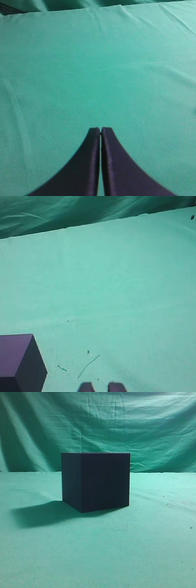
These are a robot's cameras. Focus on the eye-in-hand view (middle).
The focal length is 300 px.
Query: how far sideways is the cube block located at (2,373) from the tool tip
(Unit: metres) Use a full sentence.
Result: To line the gripper up with the cube block located at (2,373), it needs to move 0.077 m to the left.
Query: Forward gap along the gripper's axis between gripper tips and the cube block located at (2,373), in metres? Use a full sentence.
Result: Measured along the approach axis, the fingertips are short of the cube block located at (2,373) by 0.107 m.
